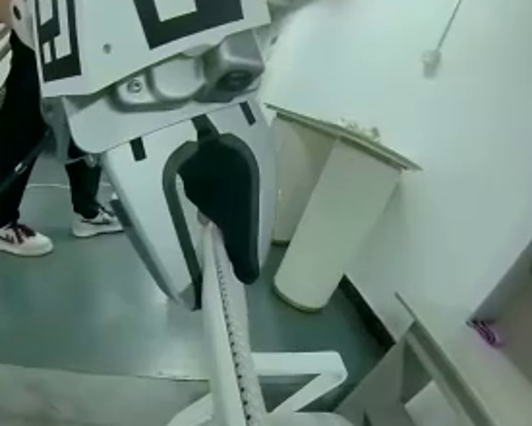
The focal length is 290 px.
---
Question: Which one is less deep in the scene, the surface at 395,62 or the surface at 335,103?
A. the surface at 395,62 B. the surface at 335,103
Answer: A

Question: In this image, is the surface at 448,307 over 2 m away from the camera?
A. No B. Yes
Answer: A

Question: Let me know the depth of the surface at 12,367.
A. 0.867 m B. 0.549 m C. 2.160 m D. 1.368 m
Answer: B

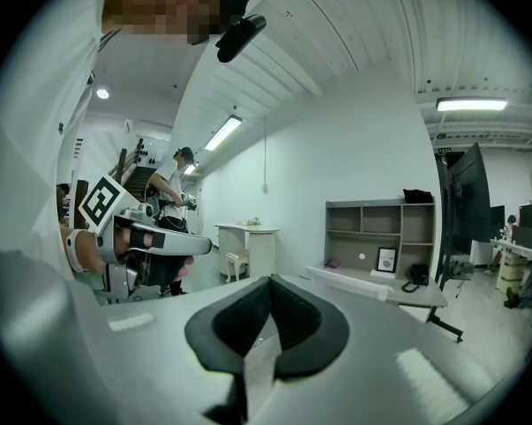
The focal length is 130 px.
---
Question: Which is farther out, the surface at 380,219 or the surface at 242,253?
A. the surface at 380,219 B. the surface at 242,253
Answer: B

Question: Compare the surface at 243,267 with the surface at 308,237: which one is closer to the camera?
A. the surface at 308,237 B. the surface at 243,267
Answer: A

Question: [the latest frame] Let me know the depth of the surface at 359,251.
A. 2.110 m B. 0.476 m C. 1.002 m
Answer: C

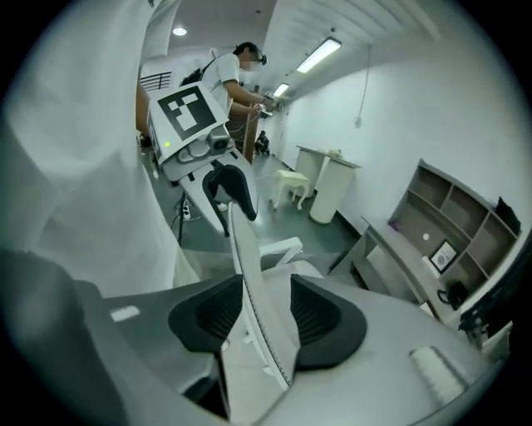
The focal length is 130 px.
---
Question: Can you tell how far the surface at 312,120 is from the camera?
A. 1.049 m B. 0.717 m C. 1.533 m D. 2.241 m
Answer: D

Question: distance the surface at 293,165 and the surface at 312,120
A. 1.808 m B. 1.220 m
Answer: B

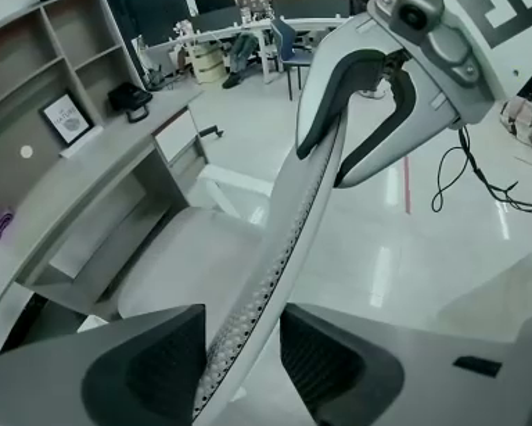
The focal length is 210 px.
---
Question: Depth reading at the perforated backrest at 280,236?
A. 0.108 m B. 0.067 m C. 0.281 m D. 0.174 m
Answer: A

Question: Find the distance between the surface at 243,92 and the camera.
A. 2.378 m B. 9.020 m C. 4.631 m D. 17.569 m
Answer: A

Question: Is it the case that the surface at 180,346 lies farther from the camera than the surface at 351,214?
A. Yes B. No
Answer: B

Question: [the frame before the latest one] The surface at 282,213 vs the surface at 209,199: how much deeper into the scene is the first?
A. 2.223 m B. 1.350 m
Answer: B

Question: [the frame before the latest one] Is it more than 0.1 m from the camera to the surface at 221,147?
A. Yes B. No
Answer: A

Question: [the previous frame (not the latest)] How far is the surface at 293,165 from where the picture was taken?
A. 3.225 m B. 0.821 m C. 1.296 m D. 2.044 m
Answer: A

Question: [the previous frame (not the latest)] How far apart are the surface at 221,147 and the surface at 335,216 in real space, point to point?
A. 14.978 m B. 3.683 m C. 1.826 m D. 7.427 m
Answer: C

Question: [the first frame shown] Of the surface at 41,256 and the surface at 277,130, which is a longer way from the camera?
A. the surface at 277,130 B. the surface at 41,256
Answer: A

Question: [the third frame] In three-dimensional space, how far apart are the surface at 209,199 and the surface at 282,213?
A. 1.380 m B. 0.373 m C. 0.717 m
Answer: A

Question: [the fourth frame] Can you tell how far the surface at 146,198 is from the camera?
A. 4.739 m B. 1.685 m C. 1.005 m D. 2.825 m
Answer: C

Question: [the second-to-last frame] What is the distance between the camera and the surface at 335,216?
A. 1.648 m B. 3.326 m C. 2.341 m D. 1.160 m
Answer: A

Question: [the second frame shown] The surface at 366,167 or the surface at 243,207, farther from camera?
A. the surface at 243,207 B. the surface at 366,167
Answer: A

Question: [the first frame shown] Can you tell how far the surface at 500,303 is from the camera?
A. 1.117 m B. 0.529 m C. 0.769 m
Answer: C

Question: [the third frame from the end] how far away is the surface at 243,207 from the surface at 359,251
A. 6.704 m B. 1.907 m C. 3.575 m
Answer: B

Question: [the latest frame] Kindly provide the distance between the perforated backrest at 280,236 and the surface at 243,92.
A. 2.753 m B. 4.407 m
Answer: A

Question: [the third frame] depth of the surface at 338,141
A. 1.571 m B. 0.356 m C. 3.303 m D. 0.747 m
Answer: A

